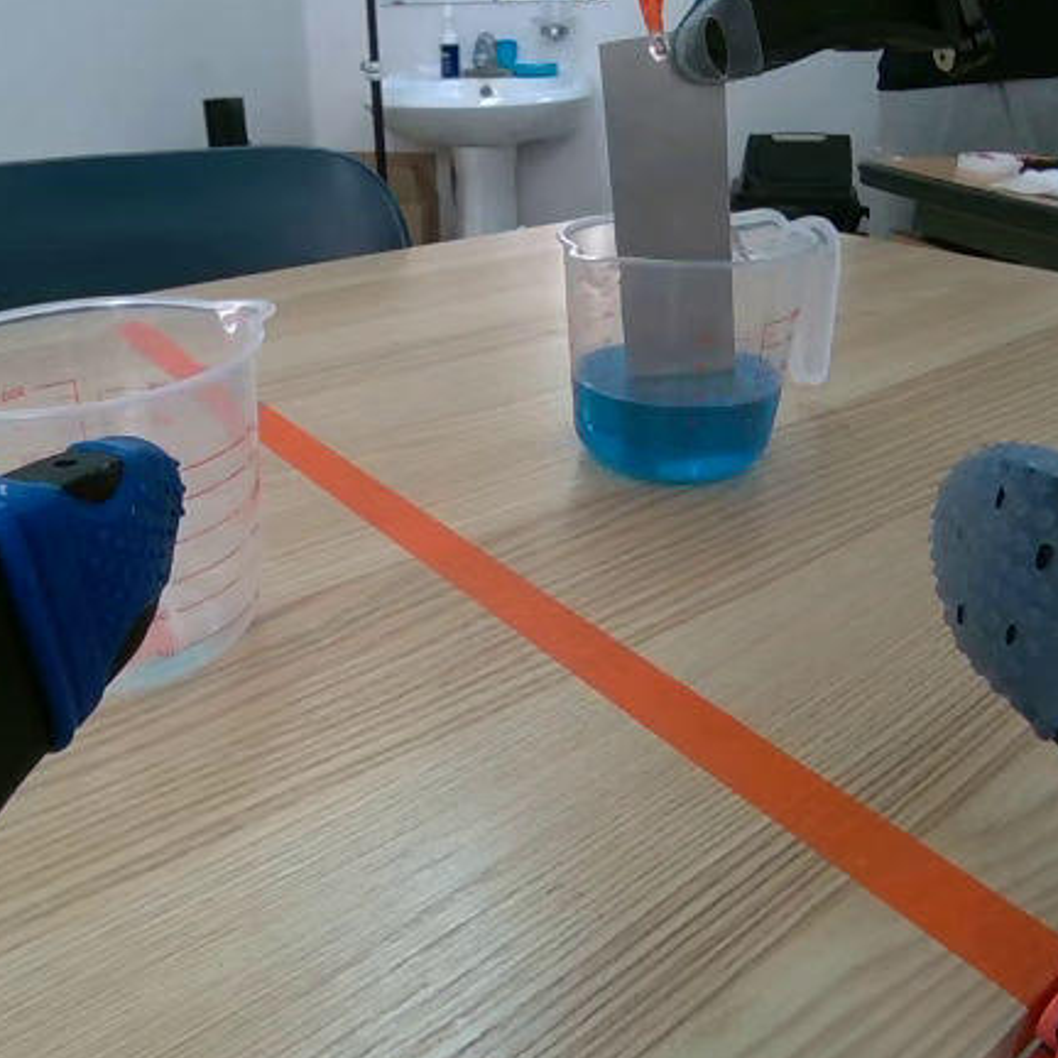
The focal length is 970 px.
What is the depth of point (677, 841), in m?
0.21
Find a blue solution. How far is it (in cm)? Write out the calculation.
Position in the image: (684, 429)
Edges: (577, 410), (772, 422)
Span in the image = √((772 - 577)² + (422 - 410)²) = 195 px
True span ≈ 7.2 cm
Depth = focal length × true span / span in the image = 970 × 7.2 / 195 = 35.8 cm
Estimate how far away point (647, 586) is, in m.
0.30
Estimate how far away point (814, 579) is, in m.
0.30
